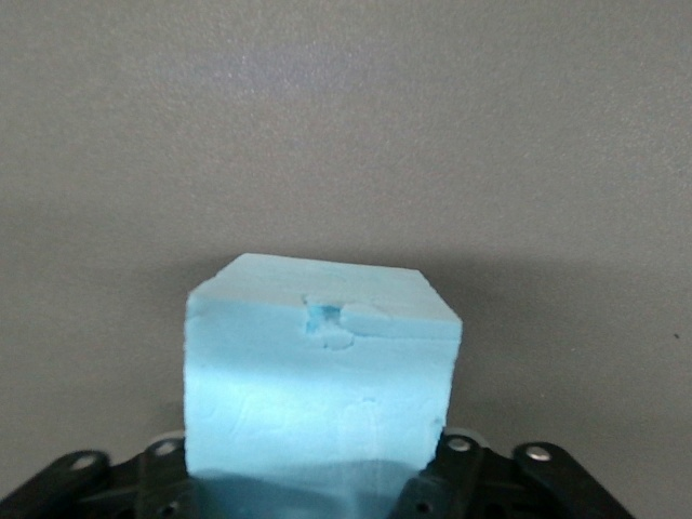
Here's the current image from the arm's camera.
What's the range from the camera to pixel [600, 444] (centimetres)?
15.7 centimetres from the camera.
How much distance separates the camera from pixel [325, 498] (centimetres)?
Its depth is about 10.0 centimetres.
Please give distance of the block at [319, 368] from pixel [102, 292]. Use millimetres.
97 millimetres
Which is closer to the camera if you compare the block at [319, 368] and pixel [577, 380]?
Closer: the block at [319, 368]
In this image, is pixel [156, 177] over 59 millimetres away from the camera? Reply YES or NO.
YES
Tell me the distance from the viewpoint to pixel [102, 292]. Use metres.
0.146 metres.
